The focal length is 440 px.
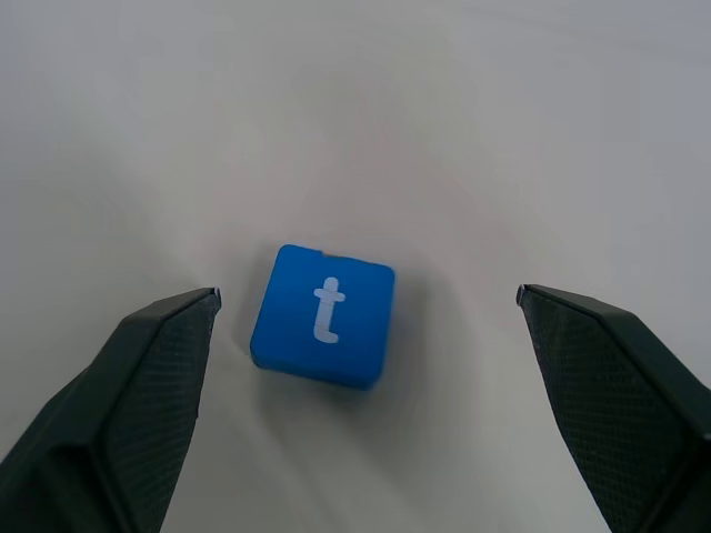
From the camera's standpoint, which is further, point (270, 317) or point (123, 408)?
point (270, 317)

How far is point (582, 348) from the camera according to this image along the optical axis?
0.076 metres

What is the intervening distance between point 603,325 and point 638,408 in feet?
0.046

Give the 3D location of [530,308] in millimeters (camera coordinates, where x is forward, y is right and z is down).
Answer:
(98, 40, 10)

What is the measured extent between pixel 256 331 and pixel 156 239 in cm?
5.4

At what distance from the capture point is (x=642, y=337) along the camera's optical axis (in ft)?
0.227

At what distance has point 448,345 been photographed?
5.13 inches

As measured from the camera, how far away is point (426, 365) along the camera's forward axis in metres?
0.127

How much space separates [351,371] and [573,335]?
52mm

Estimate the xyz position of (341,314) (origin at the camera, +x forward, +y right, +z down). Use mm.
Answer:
(116, -2, 13)

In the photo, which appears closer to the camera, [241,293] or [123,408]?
[123,408]

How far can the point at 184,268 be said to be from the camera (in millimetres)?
136

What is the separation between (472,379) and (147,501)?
0.088 metres

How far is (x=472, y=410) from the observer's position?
0.391ft

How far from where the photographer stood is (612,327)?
0.233ft

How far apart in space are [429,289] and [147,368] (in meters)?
0.093

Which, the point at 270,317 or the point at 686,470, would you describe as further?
the point at 270,317

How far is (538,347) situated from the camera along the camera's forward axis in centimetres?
9.5

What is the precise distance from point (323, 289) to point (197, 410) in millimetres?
45

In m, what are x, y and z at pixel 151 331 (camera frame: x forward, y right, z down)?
(0.070, -0.032, 0.011)

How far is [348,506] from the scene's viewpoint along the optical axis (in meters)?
0.108
